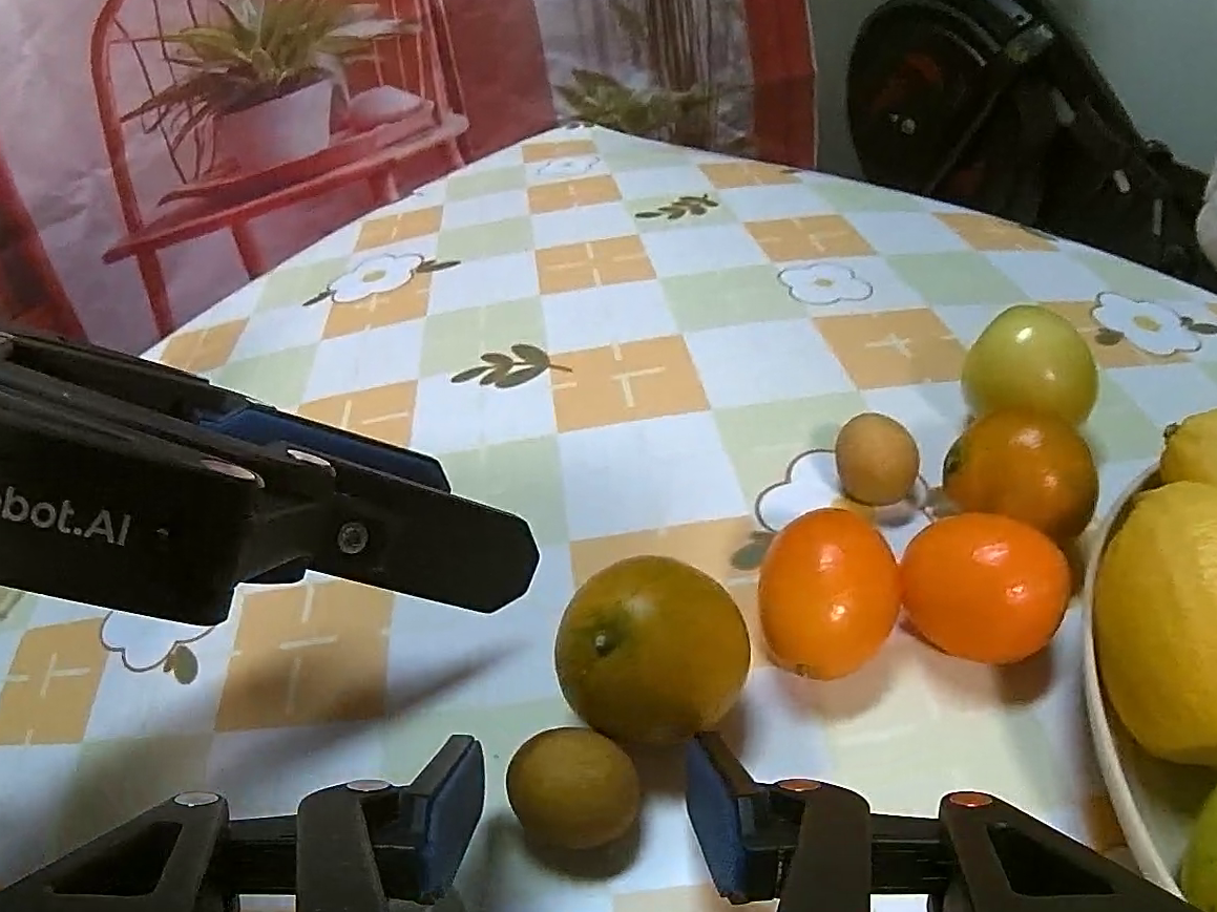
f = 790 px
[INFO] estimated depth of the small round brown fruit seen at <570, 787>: 152 millimetres
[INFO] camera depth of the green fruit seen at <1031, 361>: 205 millimetres
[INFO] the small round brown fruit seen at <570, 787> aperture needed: 27 millimetres
